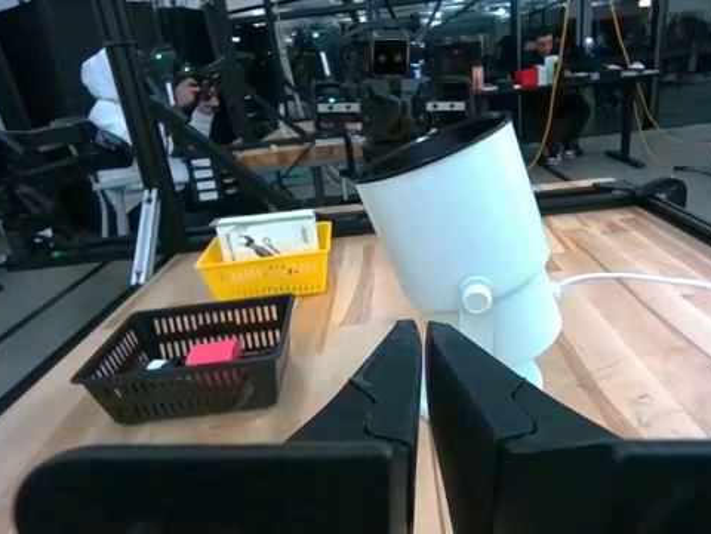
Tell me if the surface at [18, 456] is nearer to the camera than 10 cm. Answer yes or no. no
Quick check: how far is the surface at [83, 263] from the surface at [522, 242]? approx. 75.6 cm
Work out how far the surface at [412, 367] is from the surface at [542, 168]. approx. 493.7 cm
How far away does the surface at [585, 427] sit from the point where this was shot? approx. 6.1 cm
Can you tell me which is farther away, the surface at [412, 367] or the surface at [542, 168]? the surface at [542, 168]
